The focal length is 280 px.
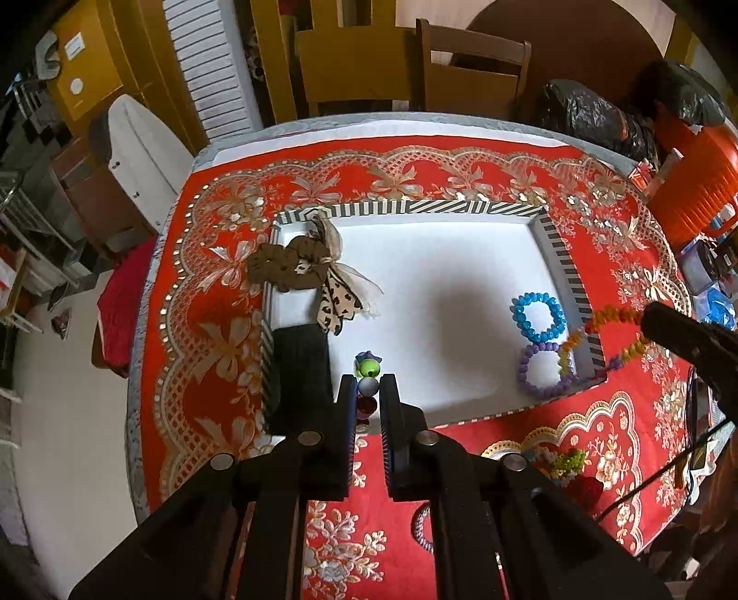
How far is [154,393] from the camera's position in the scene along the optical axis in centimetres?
23.9

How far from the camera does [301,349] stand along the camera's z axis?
23.3 cm

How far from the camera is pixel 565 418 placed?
23.0 centimetres

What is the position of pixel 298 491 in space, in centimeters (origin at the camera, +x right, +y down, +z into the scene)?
(-1.8, 4.5, 5.8)

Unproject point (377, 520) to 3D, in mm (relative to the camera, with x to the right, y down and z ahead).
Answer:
(7, 185, 198)

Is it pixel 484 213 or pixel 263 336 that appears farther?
pixel 484 213

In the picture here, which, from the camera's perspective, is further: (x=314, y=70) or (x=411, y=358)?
(x=314, y=70)

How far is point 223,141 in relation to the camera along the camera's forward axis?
16.97 inches

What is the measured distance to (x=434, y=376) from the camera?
251mm

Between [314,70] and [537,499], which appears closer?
[537,499]

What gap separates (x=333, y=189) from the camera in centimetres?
35.4

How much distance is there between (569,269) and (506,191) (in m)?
0.161

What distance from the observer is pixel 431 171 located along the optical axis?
371 millimetres

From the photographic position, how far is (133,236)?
1044 mm

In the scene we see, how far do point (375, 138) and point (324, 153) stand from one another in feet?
0.297

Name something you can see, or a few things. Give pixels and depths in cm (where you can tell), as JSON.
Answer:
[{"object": "black cloth", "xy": [300, 365], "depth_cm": 22.3}, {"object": "orange container", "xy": [697, 185]}, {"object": "purple bracelet", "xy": [540, 374]}, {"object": "blue bracelet", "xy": [538, 316]}]

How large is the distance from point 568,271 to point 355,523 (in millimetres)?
345

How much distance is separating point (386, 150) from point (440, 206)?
0.169m
